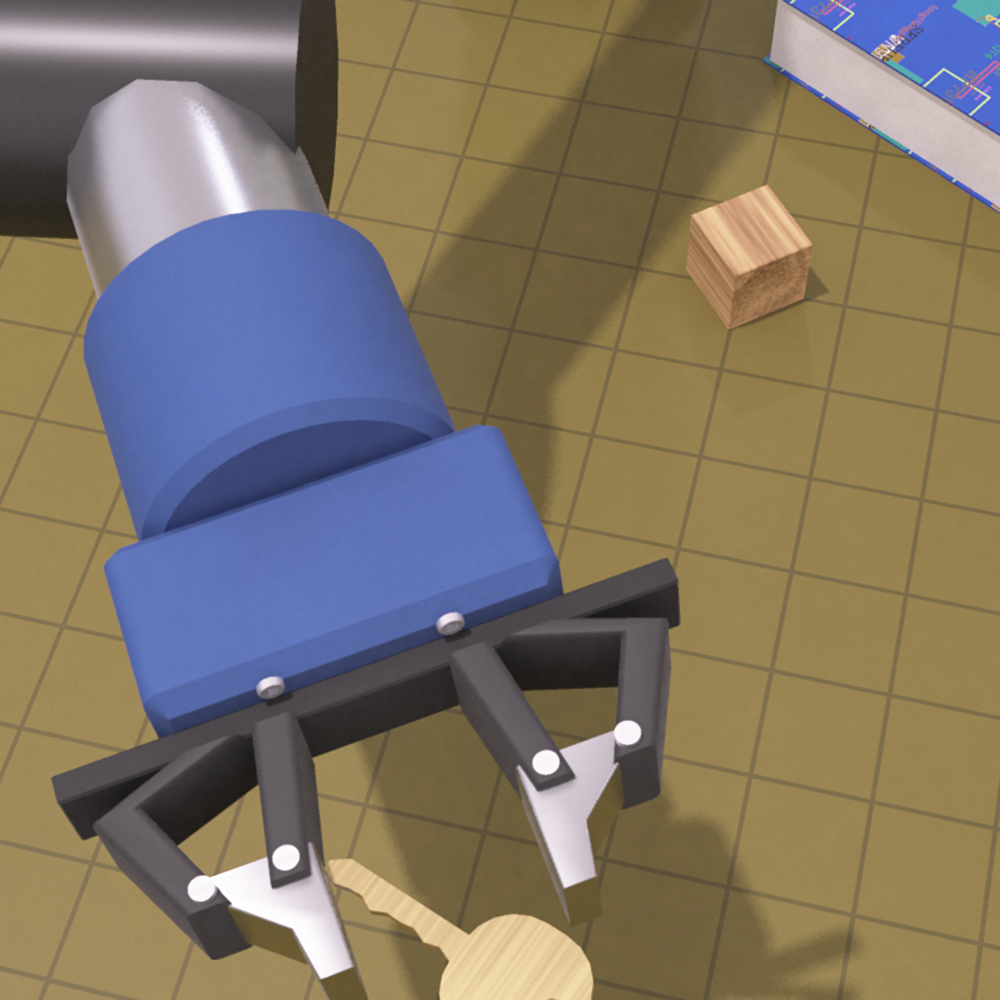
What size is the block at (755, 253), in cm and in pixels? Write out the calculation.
Physical size ≈ 3.9 cm
Edges: (693, 279), (803, 233)
Apparent size = √((803 - 693)² + (279 - 233)²) = 119 px
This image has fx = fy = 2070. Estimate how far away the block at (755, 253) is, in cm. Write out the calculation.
Distance from the camera = focal length · physical size / apparent size = 2070 · 3.9 / 119 = 67.8 cm
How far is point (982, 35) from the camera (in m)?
0.667
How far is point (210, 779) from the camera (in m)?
0.369
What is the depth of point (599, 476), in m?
0.616
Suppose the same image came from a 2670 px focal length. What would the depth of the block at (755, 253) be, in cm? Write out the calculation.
Distance from the camera = focal length · physical size / apparent size = 2670 · 3.9 / 119 = 87.5 cm
